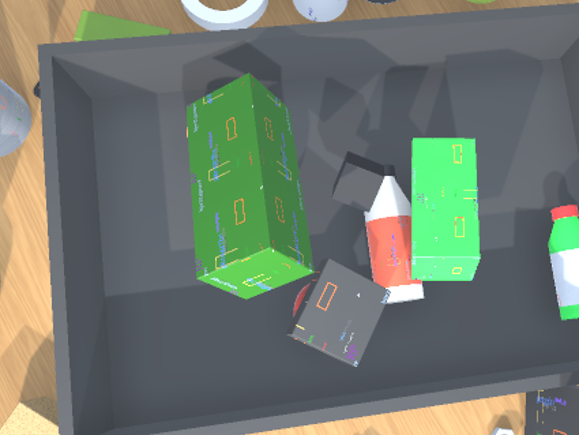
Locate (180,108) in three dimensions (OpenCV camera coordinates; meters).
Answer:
(-0.126, -0.128, 0.790)

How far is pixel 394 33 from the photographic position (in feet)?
2.252

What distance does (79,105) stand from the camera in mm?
749

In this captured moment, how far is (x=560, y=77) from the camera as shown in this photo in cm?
78.1

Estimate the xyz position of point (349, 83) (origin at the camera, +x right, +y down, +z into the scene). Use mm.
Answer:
(74, -163, 788)

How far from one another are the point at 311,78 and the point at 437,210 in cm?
25.3

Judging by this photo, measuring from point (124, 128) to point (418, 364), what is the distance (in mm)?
437

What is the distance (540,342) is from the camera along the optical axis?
2.362 feet

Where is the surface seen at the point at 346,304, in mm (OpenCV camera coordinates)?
(57, 86, 632)

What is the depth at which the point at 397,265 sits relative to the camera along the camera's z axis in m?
0.690

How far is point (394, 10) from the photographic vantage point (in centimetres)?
80.8

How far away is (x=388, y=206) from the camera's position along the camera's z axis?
703mm

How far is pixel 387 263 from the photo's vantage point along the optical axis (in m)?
0.694

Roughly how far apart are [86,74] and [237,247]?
0.982 ft

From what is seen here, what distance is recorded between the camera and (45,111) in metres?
0.670
